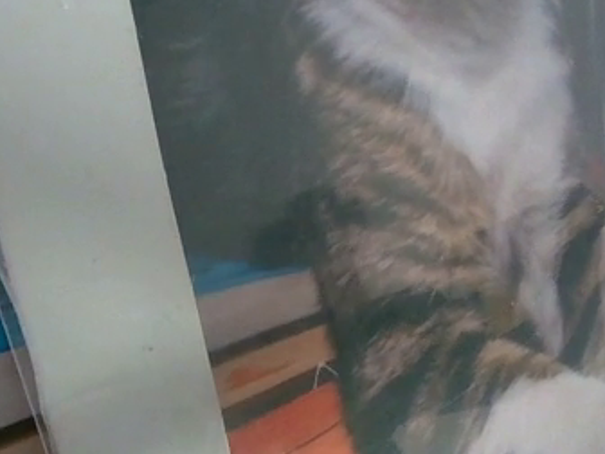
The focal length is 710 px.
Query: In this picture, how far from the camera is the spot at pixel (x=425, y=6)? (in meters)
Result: 0.149 m.
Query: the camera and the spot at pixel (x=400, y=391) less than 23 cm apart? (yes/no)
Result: Yes.
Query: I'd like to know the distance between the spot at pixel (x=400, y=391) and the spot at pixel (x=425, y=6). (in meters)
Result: 0.079 m.
